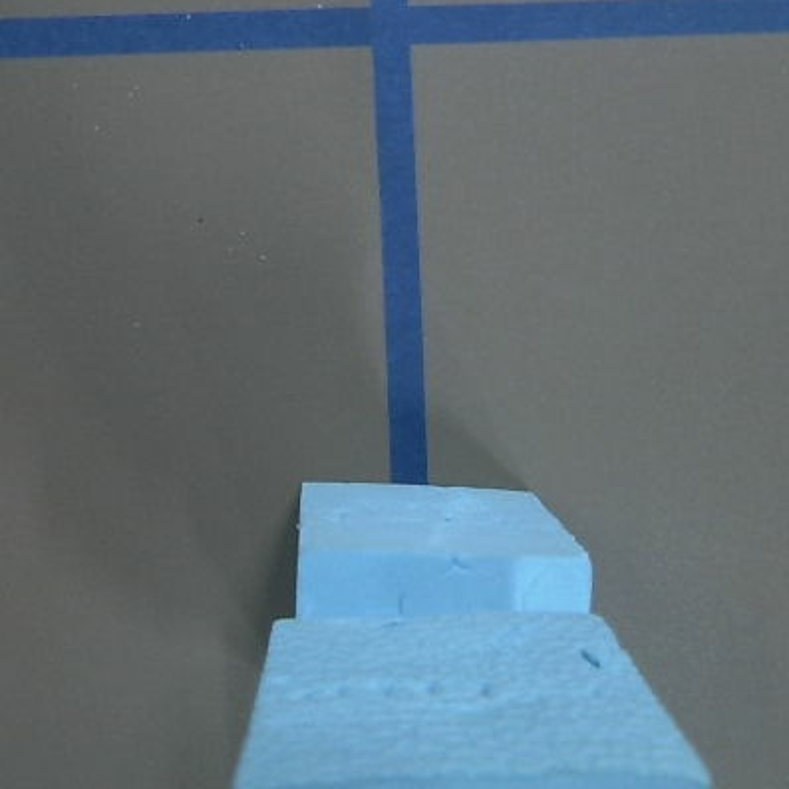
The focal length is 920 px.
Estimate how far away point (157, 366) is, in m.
0.24
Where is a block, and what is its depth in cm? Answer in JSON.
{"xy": [384, 549], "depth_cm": 18.1}
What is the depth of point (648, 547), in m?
0.25
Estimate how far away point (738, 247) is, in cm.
24.7
